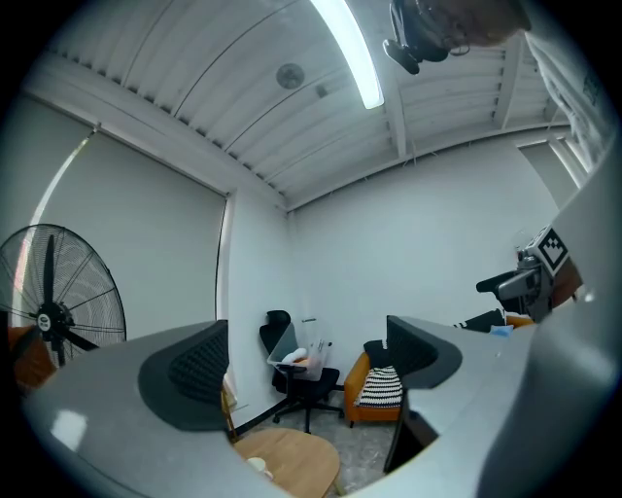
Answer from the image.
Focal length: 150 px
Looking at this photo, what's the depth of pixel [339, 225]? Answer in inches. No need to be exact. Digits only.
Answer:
80
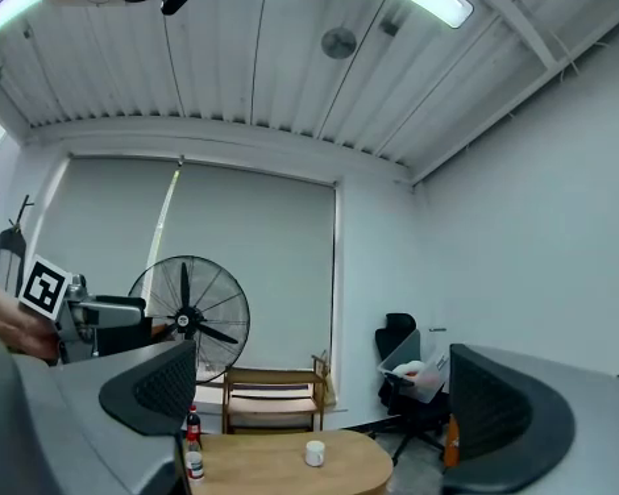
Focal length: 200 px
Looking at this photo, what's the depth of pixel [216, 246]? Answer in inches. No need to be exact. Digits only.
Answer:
69
